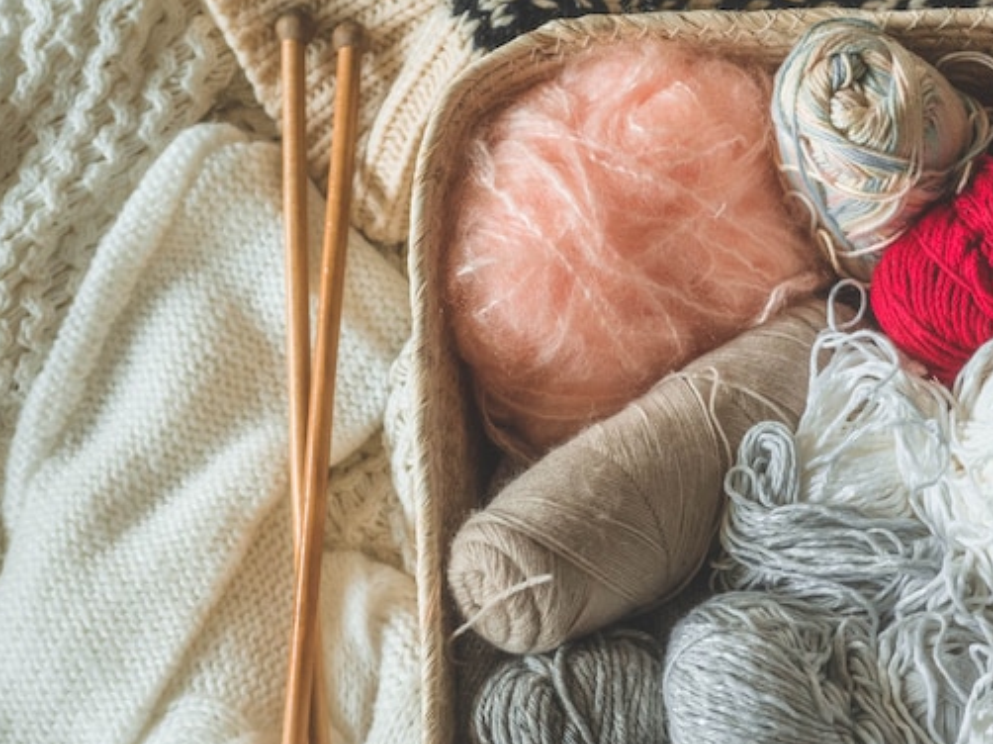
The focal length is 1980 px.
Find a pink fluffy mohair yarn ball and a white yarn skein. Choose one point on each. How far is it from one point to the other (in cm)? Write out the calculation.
Pink fluffy mohair yarn ball: pixel (616, 234), depth ≈ 62.1 cm
White yarn skein: pixel (869, 426), depth ≈ 59.6 cm
Offset across the image ≈ 9.7 cm
Depth offset = 62.1 - 59.6 = 2.5 cm
Straight-line distance = √(offset across the image² + depth offset²) = √(9.7² + 2.5²) = 10.0 cm
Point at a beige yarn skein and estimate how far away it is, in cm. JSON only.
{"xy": [626, 497], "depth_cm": 59.5}
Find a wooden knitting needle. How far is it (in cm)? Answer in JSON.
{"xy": [301, 367], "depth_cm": 65.4}
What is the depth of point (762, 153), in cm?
63.4
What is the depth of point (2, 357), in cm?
68.4
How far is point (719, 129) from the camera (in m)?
0.625
